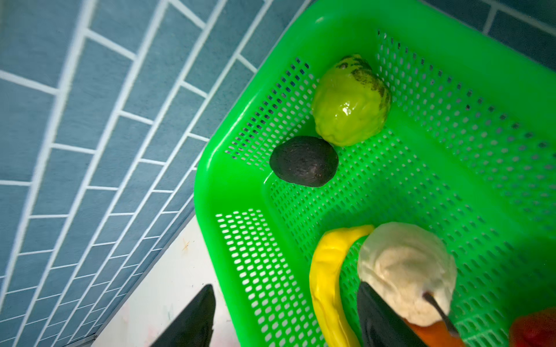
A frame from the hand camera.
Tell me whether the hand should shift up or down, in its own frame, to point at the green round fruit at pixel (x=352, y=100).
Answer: In the tool frame, the vertical direction toward the green round fruit at pixel (x=352, y=100) is up.
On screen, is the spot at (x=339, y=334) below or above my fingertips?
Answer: The spot at (x=339, y=334) appears below the fingertips in the photo.
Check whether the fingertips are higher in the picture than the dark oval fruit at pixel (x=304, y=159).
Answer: No.
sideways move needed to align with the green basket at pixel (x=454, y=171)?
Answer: That's 16.1 centimetres to the right.
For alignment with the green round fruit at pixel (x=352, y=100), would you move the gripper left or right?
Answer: Right.
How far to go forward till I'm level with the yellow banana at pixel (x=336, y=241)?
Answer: The yellow banana at pixel (x=336, y=241) is 9.6 centimetres ahead.
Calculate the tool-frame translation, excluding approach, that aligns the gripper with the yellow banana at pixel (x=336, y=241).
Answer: The in-plane displacement from the gripper axis to the yellow banana at pixel (x=336, y=241) amounts to 6.0 centimetres to the right and 6.0 centimetres down.
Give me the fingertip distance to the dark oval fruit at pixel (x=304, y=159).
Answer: 13.6 centimetres in a straight line.
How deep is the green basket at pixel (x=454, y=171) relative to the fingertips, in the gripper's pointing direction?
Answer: Approximately 10.1 centimetres.
